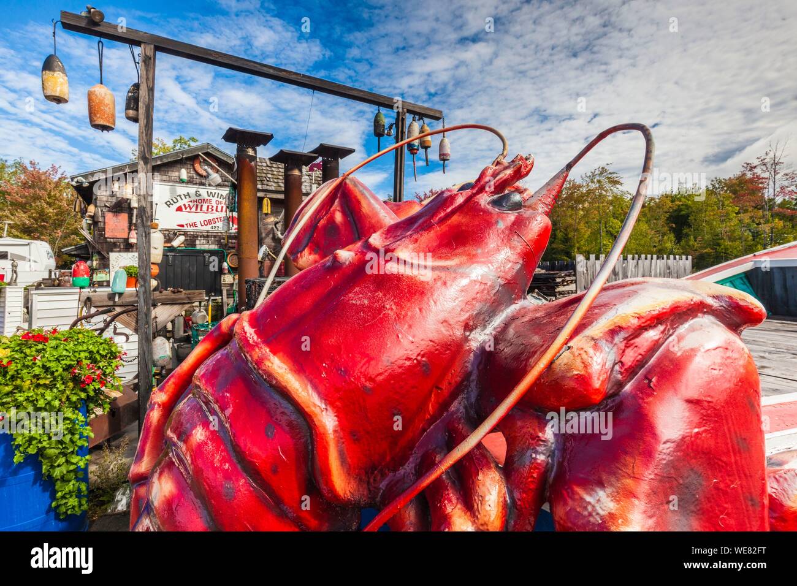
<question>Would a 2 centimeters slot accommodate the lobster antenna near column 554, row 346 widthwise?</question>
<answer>No.</answer>
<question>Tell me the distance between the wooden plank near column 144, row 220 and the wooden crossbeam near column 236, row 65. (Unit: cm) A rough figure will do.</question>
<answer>I get 168 centimeters.</answer>
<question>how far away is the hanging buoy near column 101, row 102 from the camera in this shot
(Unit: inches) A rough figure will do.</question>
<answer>Roughly 155 inches.</answer>
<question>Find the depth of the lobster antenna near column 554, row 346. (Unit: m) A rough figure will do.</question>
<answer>About 1.32 meters from the camera.</answer>
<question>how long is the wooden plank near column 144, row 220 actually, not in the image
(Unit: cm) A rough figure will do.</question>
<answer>About 305 centimeters, I think.</answer>
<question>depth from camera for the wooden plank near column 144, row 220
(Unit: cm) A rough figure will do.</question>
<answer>The wooden plank near column 144, row 220 sits about 397 centimeters away.</answer>
